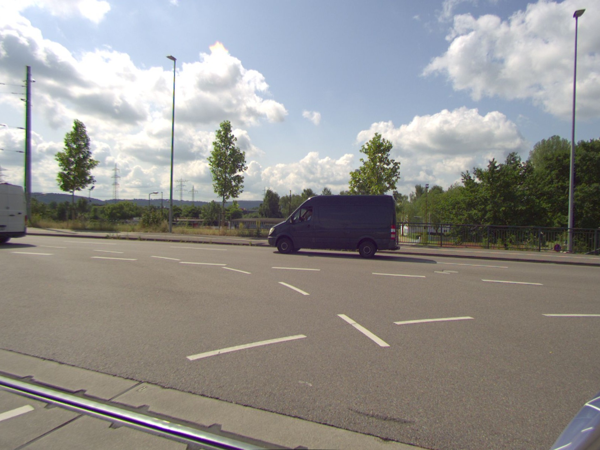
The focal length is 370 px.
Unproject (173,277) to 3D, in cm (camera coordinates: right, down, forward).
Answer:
(-302, 121, 887)

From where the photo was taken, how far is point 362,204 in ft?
52.0

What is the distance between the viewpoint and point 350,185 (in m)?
24.0

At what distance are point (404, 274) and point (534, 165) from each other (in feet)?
143

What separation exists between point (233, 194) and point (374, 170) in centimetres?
1035

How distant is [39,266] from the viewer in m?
9.69

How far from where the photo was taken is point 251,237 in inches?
954

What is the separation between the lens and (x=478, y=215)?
46.2m

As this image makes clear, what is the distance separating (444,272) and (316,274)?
13.6ft

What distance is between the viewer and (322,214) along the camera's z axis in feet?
53.1

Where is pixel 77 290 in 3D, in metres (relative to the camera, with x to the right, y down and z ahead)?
(-4.18, 1.18, 6.98)

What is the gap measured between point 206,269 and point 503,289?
297 inches

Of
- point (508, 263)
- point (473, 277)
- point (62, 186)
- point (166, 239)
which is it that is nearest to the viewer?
point (473, 277)

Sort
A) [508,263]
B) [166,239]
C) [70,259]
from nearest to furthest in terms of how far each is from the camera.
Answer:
1. [70,259]
2. [508,263]
3. [166,239]

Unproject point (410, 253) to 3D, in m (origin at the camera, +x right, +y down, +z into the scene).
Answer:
(5.43, 1.34, 18.38)

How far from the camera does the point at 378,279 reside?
31.4ft

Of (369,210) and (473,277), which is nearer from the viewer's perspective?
(473,277)

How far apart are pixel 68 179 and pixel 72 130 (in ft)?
12.0

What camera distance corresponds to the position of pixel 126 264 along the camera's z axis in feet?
36.0

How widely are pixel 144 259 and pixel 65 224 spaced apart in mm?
20906

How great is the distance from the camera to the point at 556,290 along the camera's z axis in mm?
8873

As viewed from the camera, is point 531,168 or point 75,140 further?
point 531,168
